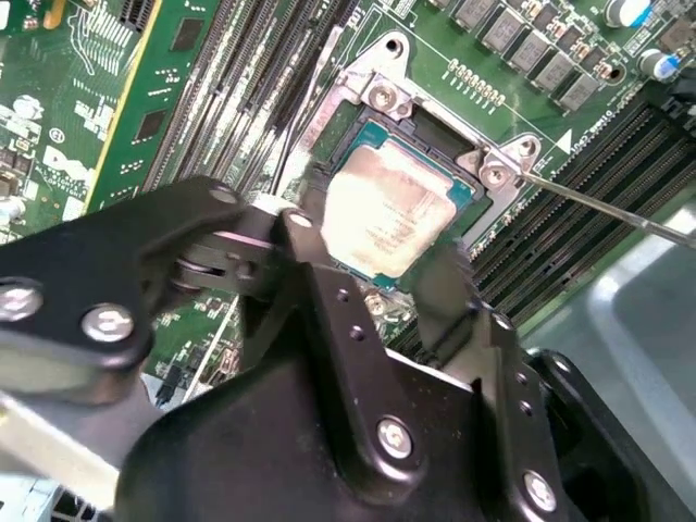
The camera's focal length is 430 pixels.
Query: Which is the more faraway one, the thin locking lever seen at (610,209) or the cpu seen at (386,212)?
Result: the cpu
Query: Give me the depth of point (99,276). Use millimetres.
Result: 66 millimetres
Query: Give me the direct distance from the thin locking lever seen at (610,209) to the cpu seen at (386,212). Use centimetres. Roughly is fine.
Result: 7 centimetres
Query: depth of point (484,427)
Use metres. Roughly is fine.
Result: 0.08 metres
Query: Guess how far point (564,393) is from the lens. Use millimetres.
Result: 103 millimetres
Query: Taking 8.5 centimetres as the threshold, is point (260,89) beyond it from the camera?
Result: yes
